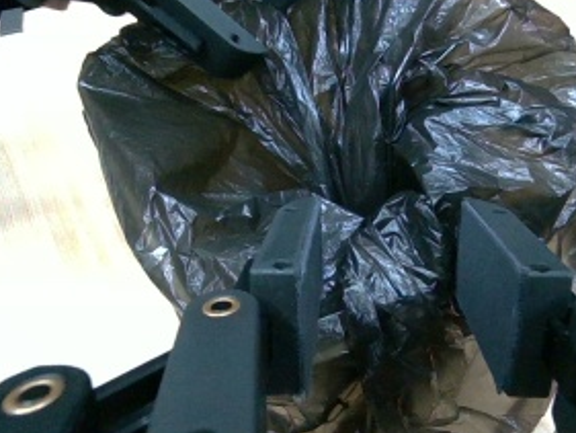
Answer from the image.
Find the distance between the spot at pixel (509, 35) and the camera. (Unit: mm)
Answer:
Estimated at 156 mm.
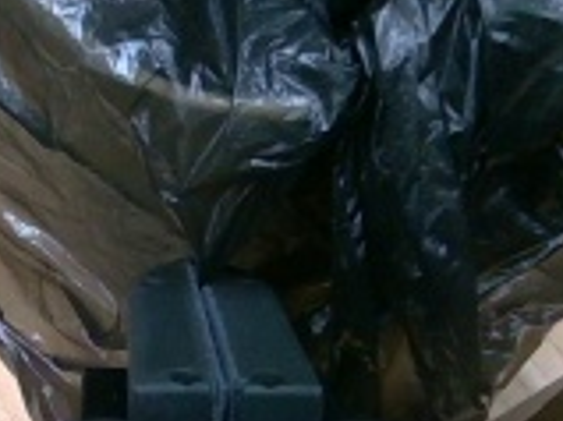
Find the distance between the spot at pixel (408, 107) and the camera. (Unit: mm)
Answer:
Estimated at 93 mm.
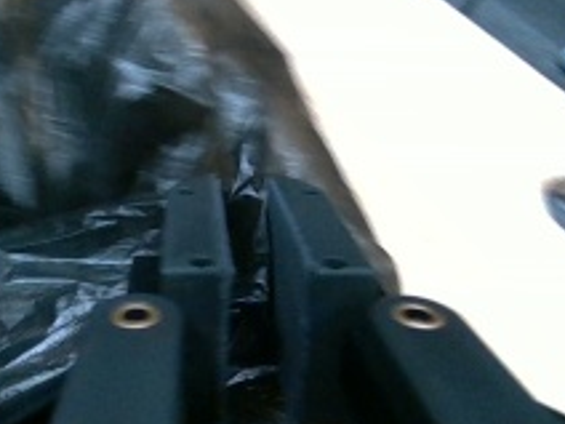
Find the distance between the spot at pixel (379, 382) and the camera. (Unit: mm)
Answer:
Estimated at 68 mm.
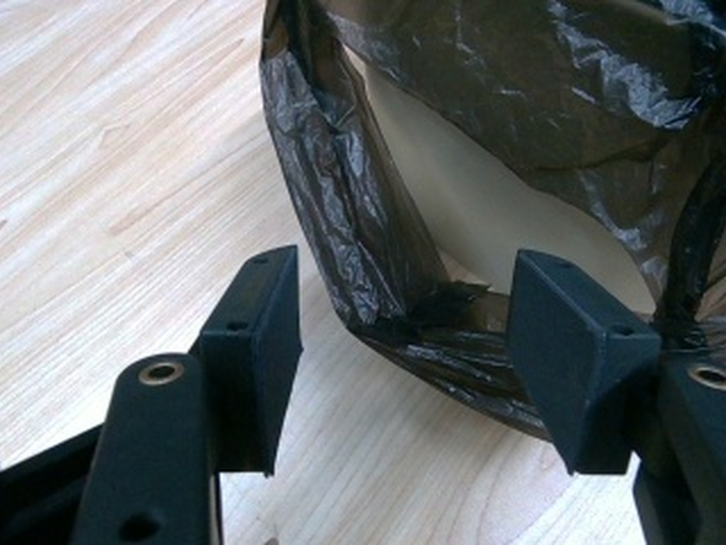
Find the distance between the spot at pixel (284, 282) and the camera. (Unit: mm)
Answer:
Estimated at 96 mm.
